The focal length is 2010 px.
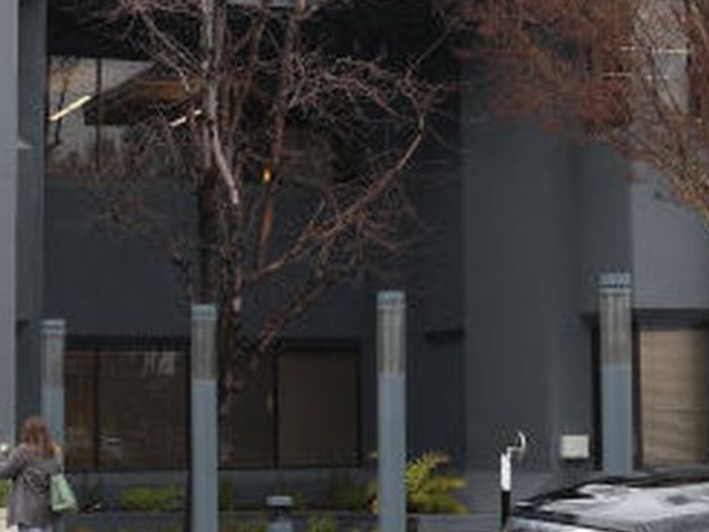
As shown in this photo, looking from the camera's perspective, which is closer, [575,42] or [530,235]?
[575,42]

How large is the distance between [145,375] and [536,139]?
5937 millimetres

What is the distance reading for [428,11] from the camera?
24.0 meters

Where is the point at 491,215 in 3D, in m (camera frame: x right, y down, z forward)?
(1.64, -0.60, 23.74)

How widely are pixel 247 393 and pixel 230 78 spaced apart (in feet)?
21.7

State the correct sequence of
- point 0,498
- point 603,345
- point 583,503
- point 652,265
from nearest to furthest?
point 583,503
point 603,345
point 0,498
point 652,265

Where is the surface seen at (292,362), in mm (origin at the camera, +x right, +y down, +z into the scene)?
(-780, 1238, 25855)

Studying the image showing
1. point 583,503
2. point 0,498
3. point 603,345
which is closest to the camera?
point 583,503

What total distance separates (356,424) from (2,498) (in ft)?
31.2

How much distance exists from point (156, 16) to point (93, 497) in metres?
5.62

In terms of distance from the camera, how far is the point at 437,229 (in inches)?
985

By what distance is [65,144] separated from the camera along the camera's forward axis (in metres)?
24.8

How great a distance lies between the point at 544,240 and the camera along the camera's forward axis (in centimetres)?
2269

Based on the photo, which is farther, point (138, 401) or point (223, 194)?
point (138, 401)

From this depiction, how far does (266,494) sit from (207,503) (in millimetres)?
10446

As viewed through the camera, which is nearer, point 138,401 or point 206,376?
point 206,376

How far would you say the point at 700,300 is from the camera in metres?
21.7

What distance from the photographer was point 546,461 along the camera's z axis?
2270 centimetres

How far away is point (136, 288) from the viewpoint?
24.7 meters

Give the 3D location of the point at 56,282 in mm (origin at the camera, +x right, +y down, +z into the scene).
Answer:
(-3538, 193, 24182)

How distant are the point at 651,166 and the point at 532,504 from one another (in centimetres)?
1186

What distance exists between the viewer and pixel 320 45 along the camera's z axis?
24.2m

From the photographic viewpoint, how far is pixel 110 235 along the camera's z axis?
2448 cm
